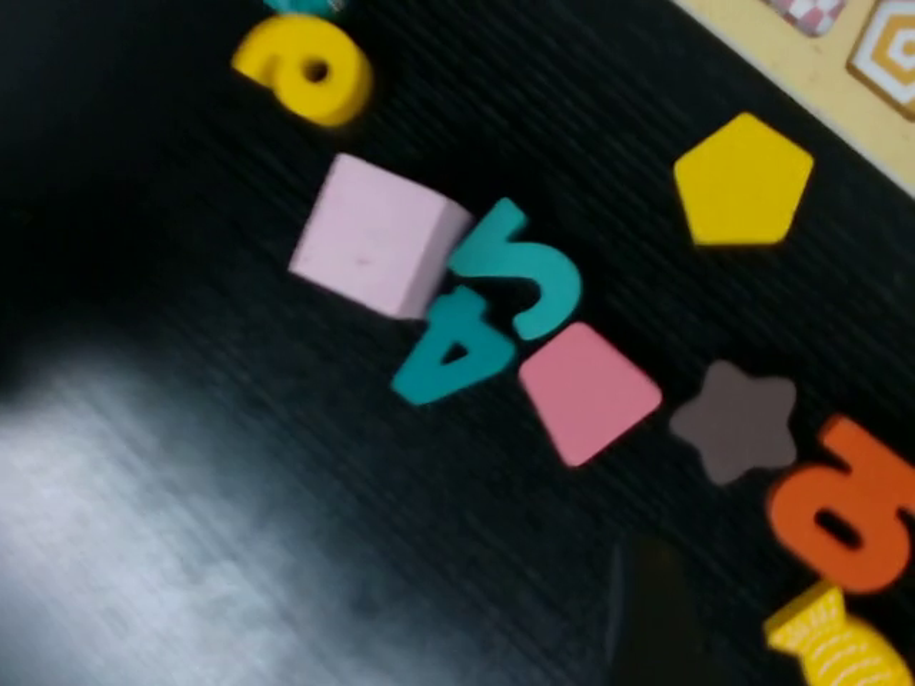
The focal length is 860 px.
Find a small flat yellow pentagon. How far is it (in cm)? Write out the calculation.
Pixel: (742, 179)
Opposite edges: (741, 113), (746, 245)
Size in pixels = √((746 − 741)² + (245 − 113)²) = 132 px
Physical size ≈ 3.5 cm
Depth = focal length × physical size ÷ size in pixels = 860 × 3.5 ÷ 132 = 22.8 cm
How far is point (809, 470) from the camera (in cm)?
23.4
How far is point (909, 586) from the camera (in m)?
0.24
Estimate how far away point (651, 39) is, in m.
0.24
